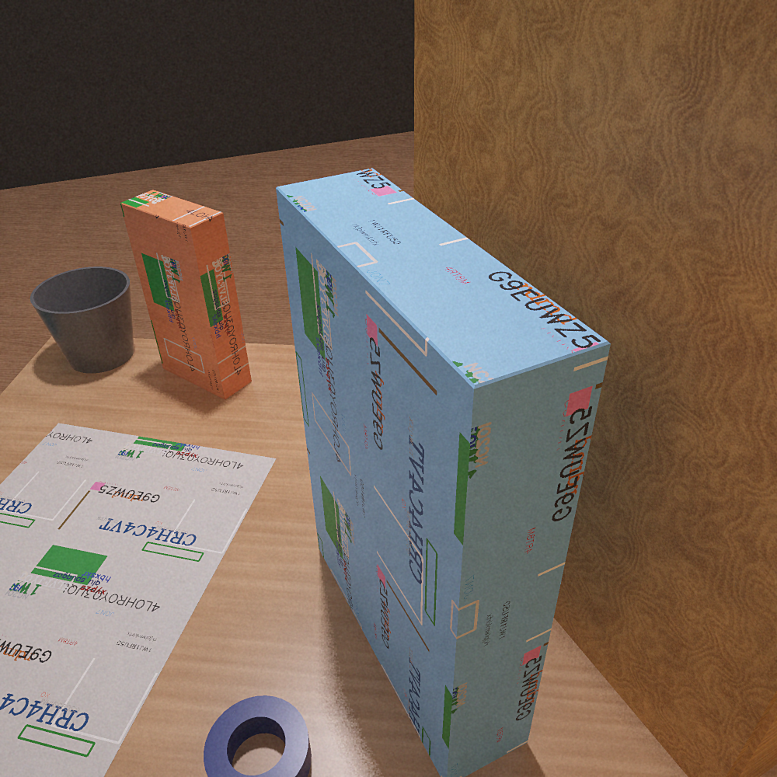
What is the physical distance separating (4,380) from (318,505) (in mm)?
1639

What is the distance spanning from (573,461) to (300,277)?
0.555 ft

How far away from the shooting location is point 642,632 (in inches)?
15.17

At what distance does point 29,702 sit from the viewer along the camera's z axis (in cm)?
42.8

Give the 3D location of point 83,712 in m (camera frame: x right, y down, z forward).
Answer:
(-0.183, 0.194, 0.423)

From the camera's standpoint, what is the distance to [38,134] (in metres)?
2.79

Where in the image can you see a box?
(437, 451)

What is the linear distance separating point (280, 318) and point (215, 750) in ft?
5.61

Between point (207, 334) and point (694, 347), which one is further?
point (207, 334)

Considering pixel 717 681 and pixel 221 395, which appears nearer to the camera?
pixel 717 681

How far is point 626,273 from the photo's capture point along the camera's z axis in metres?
0.31

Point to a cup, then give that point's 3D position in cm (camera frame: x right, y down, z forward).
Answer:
(92, 328), at (-27.7, -5.6, 66.1)

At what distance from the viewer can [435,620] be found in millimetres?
319

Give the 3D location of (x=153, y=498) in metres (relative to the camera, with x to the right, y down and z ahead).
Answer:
(-0.187, 0.088, 0.562)

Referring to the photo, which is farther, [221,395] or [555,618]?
[221,395]

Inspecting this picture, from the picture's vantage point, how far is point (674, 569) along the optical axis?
1.133 ft

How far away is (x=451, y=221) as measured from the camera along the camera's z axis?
431mm

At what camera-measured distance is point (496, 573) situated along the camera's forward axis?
0.937 feet

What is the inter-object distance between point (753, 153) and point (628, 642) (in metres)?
0.28
